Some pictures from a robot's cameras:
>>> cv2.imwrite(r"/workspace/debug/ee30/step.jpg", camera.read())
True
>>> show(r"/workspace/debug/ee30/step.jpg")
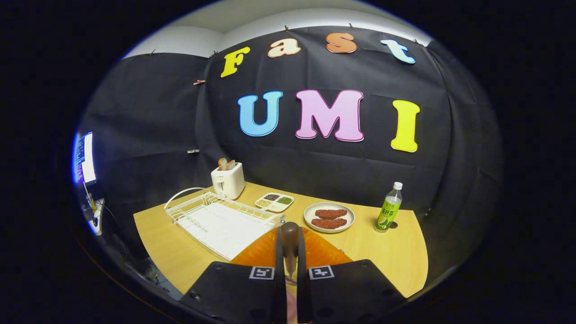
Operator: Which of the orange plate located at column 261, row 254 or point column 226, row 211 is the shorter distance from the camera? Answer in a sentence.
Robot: When the orange plate located at column 261, row 254 and point column 226, row 211 are compared by distance to the camera, the closer is the orange plate located at column 261, row 254.
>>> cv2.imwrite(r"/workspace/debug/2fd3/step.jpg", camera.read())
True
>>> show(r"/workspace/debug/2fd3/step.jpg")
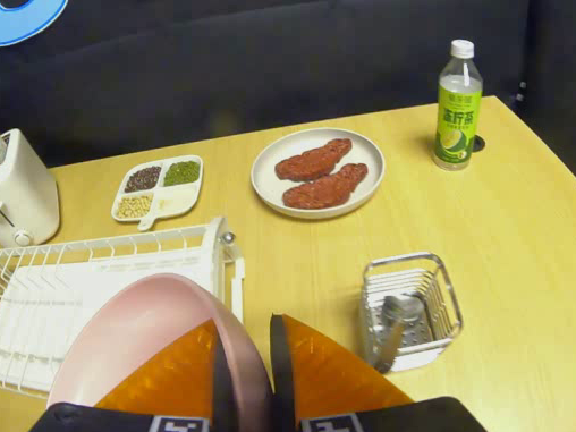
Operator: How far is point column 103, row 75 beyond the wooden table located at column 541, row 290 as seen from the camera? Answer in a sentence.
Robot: With the wooden table located at column 541, row 290 set to zero depth, point column 103, row 75 sits at 23 centimeters.
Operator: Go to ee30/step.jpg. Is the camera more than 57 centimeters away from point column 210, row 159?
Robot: yes
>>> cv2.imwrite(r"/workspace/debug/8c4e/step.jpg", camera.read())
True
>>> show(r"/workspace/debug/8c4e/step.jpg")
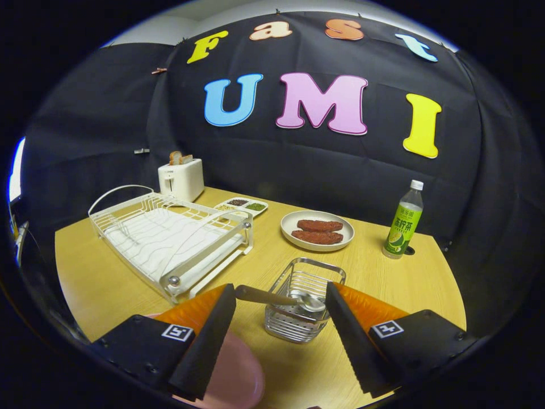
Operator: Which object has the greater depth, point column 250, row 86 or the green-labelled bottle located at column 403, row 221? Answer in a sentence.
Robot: Of point column 250, row 86 and the green-labelled bottle located at column 403, row 221, the camera is farther from point column 250, row 86.
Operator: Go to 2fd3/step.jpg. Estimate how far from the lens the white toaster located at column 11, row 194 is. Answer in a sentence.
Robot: Measured from the camera, the white toaster located at column 11, row 194 is 44 centimeters away.
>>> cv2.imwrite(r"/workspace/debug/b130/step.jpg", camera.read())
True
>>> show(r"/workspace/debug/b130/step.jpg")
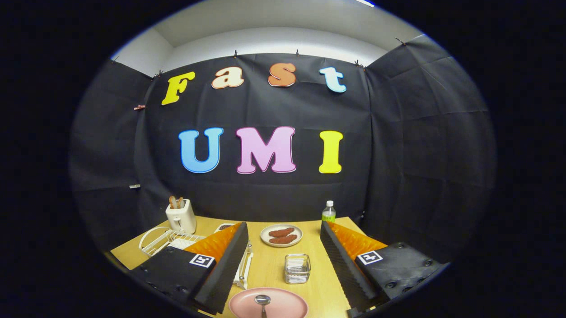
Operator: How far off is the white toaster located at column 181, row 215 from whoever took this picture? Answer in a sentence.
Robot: The white toaster located at column 181, row 215 appears at a camera distance of 51 centimeters.
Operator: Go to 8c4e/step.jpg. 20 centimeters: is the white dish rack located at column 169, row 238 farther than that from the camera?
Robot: yes
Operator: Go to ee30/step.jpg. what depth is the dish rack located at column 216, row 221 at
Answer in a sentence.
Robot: The dish rack located at column 216, row 221 has a depth from the camera of 49 centimeters.
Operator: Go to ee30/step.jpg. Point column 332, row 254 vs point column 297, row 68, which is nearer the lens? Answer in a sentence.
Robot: Between point column 332, row 254 and point column 297, row 68, the lens is nearest to point column 332, row 254.
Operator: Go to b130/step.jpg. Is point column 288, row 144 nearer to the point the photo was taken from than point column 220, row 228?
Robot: no
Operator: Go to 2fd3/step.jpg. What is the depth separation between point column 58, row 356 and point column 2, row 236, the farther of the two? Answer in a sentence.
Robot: The depth of point column 2, row 236 exceeds that of point column 58, row 356 by 9 centimeters.
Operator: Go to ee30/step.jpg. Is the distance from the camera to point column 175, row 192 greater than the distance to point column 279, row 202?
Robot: yes
